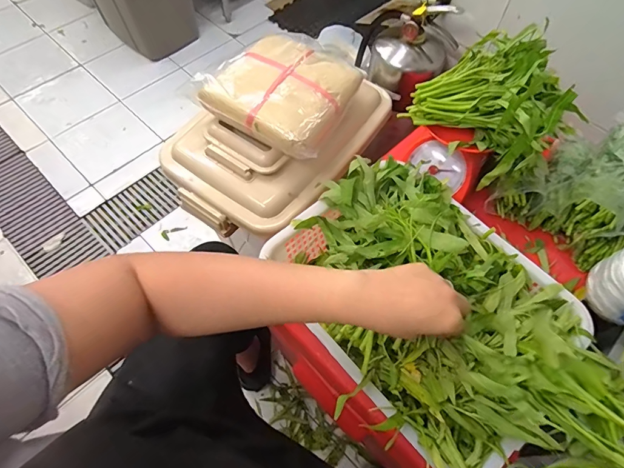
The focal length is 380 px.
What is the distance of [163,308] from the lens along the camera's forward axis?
37.8 cm

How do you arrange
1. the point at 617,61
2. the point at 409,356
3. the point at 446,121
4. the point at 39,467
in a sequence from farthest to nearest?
the point at 617,61 → the point at 446,121 → the point at 409,356 → the point at 39,467

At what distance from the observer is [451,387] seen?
0.43 meters

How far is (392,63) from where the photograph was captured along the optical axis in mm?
880

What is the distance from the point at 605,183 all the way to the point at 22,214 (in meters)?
1.78

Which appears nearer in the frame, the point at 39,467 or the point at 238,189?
the point at 39,467

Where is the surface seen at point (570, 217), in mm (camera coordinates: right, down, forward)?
(451, -28, 643)

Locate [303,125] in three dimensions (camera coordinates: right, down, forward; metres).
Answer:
(-0.013, -0.186, 0.658)

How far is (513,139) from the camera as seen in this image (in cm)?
55.4

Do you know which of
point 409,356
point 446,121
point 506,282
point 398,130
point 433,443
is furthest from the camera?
point 398,130

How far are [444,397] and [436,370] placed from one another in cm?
3.2

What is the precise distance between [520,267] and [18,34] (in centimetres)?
261.2

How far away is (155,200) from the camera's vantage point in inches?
58.21

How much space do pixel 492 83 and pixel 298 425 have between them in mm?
947

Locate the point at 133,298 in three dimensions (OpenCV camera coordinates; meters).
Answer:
(-0.166, 0.060, 0.367)

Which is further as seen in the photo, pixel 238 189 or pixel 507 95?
pixel 238 189

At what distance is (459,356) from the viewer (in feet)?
1.50

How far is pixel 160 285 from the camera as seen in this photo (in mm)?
376

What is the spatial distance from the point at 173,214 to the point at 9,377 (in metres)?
1.19

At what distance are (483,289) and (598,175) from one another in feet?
1.11

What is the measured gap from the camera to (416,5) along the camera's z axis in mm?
802

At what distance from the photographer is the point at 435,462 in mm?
405
